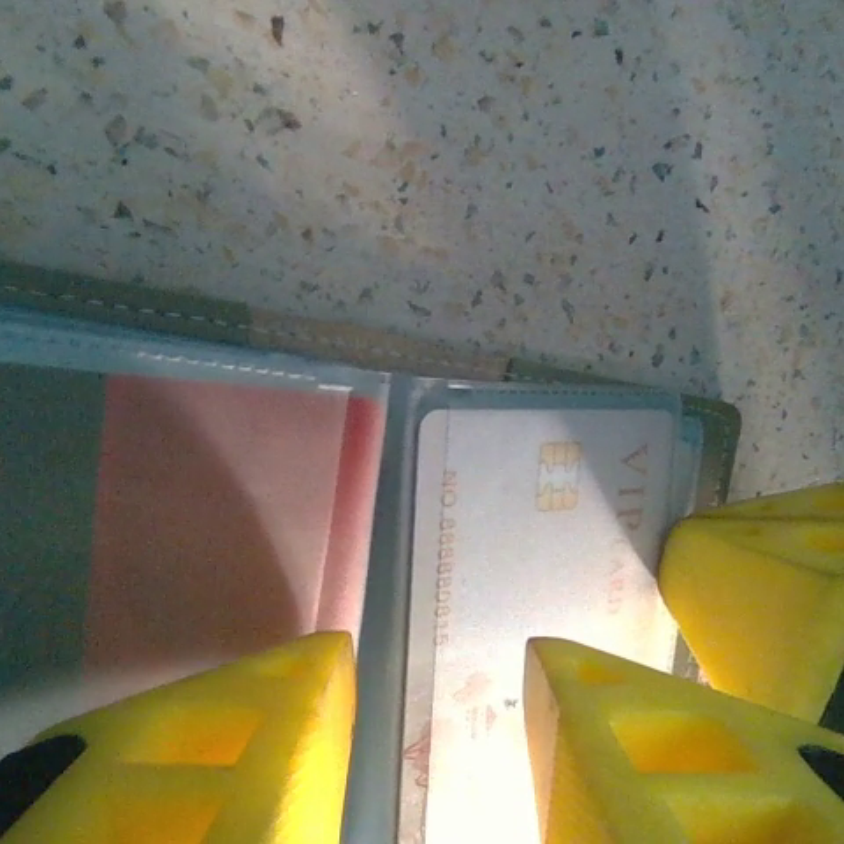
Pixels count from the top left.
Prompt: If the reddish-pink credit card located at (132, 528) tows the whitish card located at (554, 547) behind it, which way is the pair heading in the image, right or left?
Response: left

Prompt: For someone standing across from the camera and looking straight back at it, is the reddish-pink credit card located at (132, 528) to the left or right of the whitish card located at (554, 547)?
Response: right

